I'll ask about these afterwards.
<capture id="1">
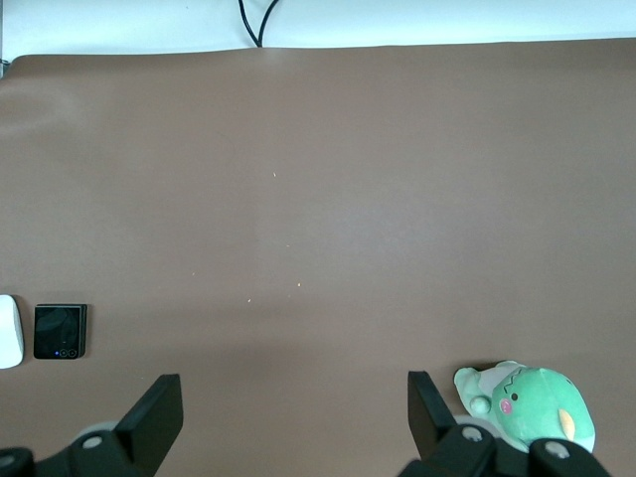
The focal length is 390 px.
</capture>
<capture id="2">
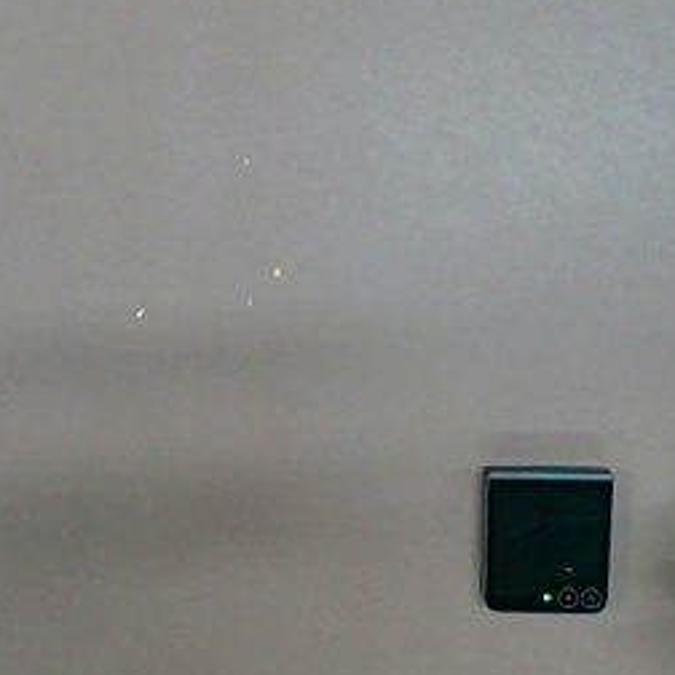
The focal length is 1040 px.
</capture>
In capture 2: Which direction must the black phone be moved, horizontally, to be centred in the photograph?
Left.

